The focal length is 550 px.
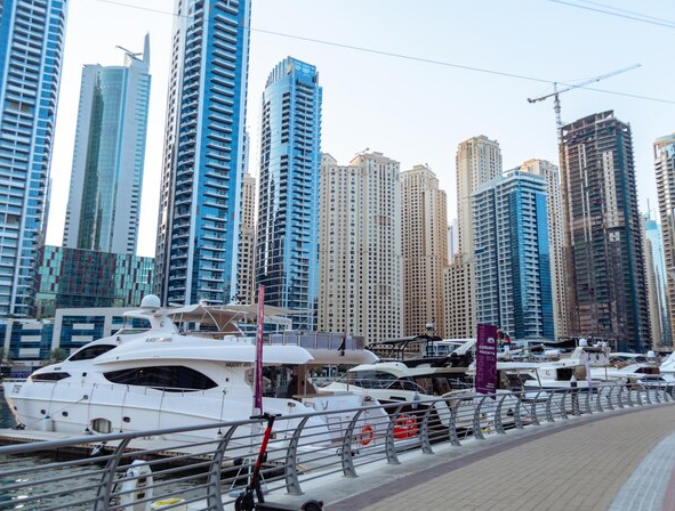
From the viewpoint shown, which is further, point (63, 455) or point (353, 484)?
point (63, 455)

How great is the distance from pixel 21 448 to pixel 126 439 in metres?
0.96

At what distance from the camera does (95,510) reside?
492 cm

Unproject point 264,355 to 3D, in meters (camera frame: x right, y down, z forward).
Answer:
(-2.41, 3.31, 17.98)

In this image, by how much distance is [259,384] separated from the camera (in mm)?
10426

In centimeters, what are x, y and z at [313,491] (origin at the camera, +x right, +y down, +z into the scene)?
(-34, 333, 768)

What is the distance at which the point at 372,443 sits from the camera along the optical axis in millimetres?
16884

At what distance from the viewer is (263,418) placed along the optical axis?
20.5 ft

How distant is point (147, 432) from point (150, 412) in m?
15.2

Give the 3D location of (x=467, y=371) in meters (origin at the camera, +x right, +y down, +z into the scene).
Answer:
(6.59, 5.88, 27.47)

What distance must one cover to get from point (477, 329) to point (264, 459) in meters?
12.4

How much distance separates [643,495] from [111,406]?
58.2 feet

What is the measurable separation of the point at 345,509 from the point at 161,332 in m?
17.1

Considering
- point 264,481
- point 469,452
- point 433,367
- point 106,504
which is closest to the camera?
point 106,504

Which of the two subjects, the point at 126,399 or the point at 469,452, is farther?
the point at 126,399

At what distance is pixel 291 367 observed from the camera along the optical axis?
21059 mm

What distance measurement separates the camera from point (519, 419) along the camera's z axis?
596 inches

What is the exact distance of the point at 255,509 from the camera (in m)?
6.04

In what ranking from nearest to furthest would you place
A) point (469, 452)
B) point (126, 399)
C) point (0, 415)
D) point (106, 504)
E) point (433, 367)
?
point (106, 504), point (469, 452), point (126, 399), point (433, 367), point (0, 415)

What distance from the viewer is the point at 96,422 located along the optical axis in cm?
2011

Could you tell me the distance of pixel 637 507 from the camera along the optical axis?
643 cm

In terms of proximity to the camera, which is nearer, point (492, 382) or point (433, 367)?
point (492, 382)

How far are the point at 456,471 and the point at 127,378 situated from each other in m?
15.1
